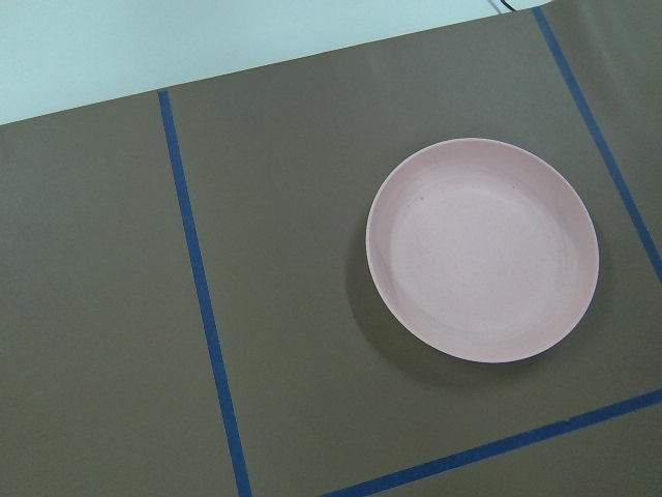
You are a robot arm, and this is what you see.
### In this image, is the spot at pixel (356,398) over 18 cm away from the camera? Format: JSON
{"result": true}

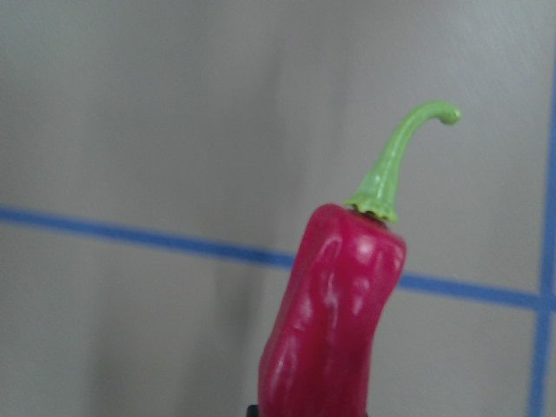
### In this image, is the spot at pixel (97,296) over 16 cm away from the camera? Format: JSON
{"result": true}

